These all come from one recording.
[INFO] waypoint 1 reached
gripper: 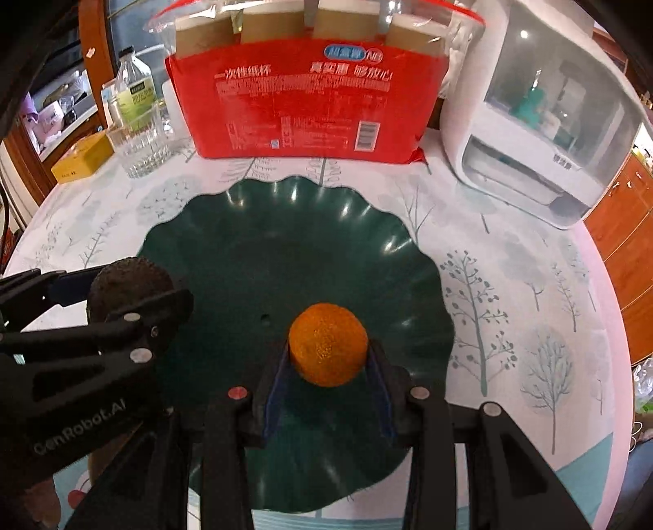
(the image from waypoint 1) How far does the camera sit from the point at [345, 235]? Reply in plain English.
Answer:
About 7.6 inches from the camera.
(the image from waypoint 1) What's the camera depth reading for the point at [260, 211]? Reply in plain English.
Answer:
Roughly 7.8 inches.
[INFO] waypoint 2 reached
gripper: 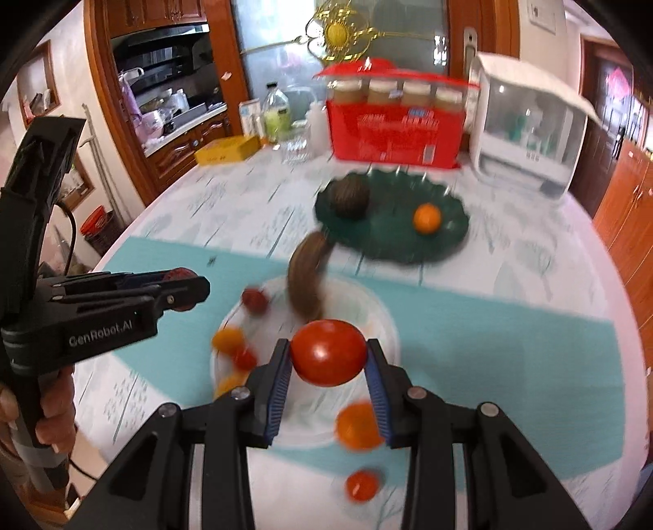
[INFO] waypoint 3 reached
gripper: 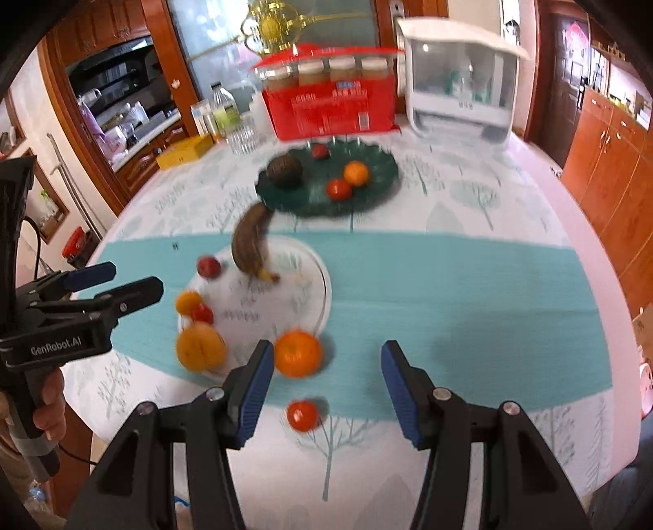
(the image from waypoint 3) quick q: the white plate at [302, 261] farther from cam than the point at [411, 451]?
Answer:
Yes
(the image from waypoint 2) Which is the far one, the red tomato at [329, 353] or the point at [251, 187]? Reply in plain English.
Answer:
The point at [251, 187], I'd say.
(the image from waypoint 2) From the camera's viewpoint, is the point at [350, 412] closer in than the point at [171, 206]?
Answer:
Yes
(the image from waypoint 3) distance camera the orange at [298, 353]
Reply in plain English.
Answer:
Roughly 8.2 inches from the viewpoint.
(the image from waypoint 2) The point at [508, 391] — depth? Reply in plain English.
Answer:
The depth is 7.6 inches.
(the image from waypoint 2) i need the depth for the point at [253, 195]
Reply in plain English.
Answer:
About 18.3 inches from the camera.
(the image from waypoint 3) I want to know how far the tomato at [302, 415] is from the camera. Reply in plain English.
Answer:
Roughly 7.3 inches.
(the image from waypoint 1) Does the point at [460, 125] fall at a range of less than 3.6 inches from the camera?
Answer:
No
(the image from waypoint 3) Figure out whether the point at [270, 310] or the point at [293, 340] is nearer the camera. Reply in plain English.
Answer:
The nearer one is the point at [293, 340].
